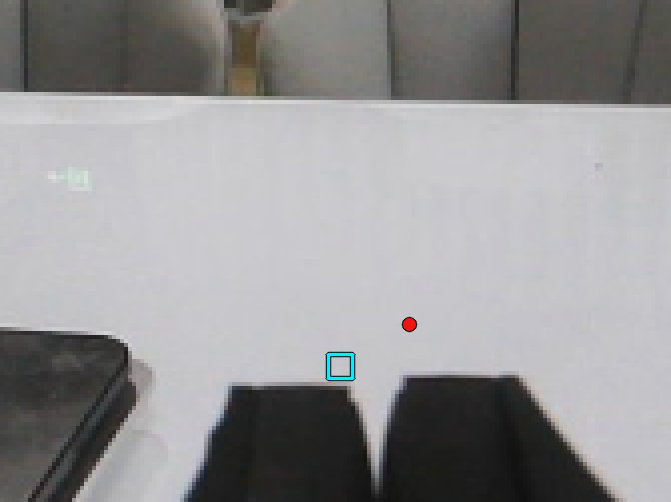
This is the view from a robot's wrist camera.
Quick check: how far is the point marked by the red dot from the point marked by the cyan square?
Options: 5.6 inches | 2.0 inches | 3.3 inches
2.0 inches
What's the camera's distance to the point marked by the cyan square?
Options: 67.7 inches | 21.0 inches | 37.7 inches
21.0 inches
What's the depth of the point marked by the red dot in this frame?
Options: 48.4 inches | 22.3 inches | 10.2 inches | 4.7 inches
22.3 inches
